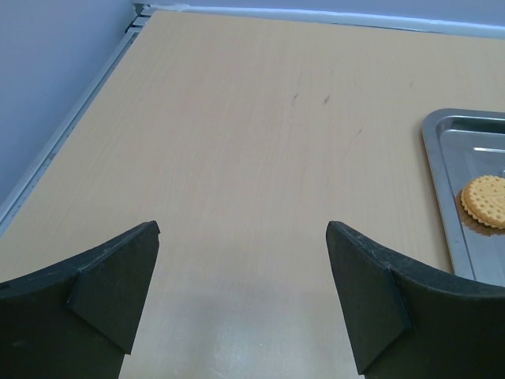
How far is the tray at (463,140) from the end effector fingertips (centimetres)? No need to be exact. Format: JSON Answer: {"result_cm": 27}
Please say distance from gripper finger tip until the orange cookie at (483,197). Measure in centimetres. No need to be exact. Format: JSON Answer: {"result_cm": 22}
